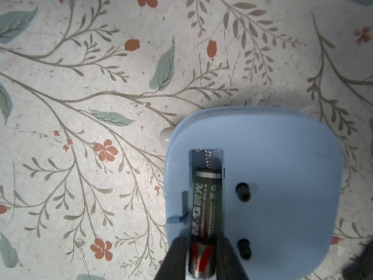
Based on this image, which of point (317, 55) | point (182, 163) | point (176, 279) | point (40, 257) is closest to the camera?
point (176, 279)

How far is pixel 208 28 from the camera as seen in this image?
113mm

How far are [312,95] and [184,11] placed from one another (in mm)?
95

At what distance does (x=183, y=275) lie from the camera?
8.0 cm

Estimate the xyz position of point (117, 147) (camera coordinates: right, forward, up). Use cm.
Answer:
(-4.6, 13.2, -0.5)

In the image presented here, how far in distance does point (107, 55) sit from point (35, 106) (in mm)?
57

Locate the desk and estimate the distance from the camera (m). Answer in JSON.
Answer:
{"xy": [61, 124], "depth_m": 0.131}

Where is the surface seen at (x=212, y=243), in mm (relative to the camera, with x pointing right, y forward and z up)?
(14, 93, -49)

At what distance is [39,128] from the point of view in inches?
5.22

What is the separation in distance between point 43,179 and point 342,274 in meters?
0.236

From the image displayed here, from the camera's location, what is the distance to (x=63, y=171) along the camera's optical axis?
137 millimetres

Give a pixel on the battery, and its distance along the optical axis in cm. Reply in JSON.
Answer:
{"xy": [205, 220], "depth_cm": 9.3}

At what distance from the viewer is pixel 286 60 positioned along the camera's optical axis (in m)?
0.112

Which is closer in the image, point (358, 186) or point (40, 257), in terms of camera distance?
point (358, 186)

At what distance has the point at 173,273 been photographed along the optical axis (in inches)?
2.75

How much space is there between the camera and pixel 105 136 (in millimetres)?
131

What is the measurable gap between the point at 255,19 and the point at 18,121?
0.539 ft

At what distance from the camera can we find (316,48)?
0.357 ft

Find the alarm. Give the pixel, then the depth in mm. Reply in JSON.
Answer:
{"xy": [283, 166], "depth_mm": 85}

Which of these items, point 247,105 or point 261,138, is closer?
point 261,138
